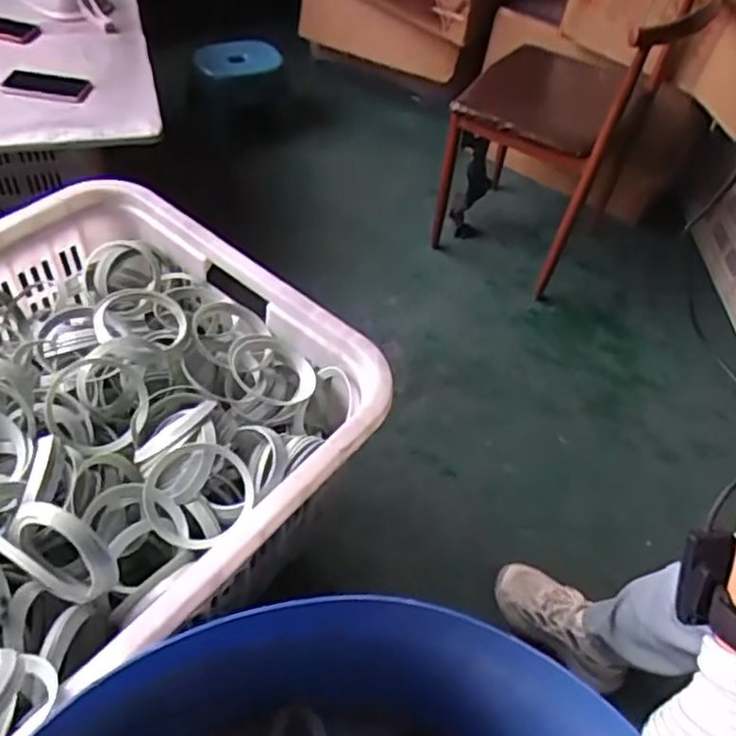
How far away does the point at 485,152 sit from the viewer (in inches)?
62.40

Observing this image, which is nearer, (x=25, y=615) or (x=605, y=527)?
(x=25, y=615)

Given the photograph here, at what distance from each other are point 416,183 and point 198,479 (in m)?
1.243

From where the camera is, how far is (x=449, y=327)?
152.8 centimetres

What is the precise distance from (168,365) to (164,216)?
23.1cm

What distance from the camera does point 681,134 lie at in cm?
158.3

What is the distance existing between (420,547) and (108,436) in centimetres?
65.6

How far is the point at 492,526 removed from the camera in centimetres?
130.0

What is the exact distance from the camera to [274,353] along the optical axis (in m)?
0.906

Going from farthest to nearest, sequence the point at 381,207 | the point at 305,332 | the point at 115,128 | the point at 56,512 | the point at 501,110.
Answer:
the point at 381,207 > the point at 501,110 > the point at 115,128 > the point at 305,332 > the point at 56,512

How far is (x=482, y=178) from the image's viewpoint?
5.474 feet

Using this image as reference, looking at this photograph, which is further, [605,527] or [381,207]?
[381,207]

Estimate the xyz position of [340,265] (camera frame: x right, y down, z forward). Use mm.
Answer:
(-74, -270, 1774)

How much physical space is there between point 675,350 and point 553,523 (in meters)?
0.567

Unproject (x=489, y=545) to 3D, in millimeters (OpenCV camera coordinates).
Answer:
(226, 332, 1265)

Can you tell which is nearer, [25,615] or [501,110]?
[25,615]

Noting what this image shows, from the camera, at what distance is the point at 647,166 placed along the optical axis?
1.633 meters

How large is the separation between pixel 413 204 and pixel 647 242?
0.593 meters

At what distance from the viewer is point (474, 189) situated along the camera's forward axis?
1.665 meters

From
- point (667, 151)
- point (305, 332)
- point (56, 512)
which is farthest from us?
point (667, 151)

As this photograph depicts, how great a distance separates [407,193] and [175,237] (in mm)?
968

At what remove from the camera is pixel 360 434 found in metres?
0.767

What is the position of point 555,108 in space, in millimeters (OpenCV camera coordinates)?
(388, -538, 1403)
